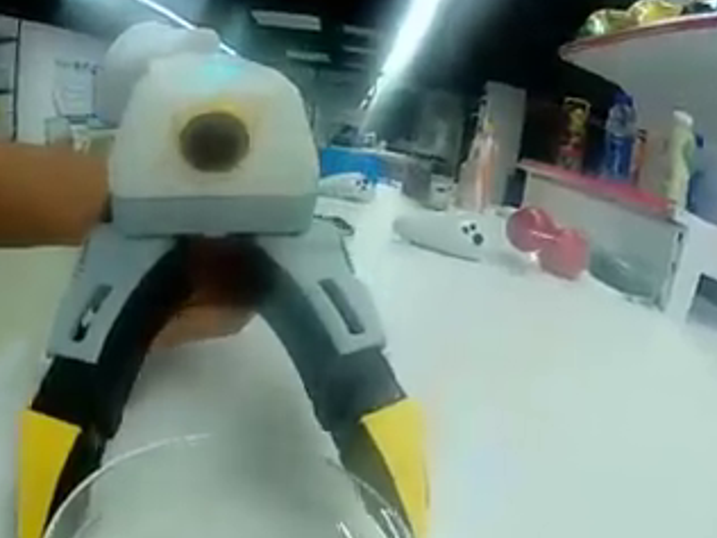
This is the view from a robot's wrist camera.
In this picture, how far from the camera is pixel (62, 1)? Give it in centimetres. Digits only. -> 407.4
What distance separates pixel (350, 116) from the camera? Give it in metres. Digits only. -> 6.379
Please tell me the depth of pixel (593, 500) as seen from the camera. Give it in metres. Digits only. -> 0.192
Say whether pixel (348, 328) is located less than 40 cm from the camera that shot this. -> Yes.
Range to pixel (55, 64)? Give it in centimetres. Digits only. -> 455.8
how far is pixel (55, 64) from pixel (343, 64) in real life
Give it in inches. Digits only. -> 144.2
